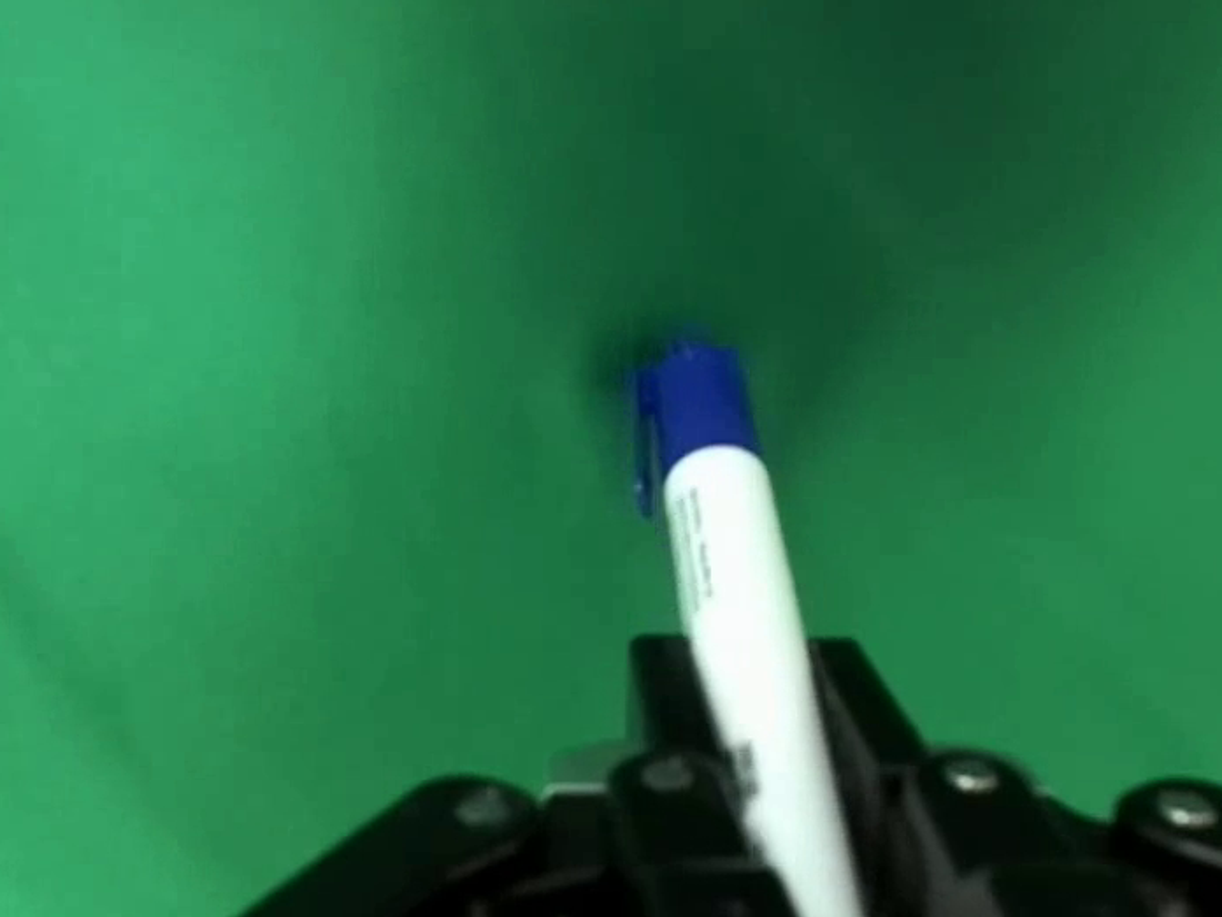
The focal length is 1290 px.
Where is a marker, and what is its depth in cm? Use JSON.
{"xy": [697, 431], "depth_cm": 18.6}
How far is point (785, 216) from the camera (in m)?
0.214
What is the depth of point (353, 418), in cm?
21.7
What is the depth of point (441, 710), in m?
0.239
